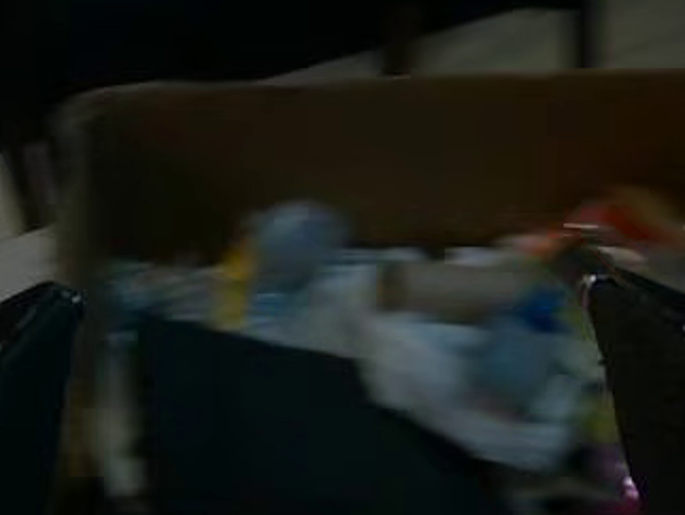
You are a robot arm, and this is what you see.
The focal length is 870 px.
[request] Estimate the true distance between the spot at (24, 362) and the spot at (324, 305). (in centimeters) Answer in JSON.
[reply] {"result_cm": 49.9}
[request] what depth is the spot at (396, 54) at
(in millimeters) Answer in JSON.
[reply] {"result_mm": 699}
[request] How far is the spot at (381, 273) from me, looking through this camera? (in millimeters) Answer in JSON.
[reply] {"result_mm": 578}
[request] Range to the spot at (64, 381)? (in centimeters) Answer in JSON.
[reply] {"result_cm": 10.3}
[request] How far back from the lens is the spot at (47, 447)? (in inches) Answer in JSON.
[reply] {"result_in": 3.8}
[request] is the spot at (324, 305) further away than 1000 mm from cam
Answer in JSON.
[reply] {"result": false}
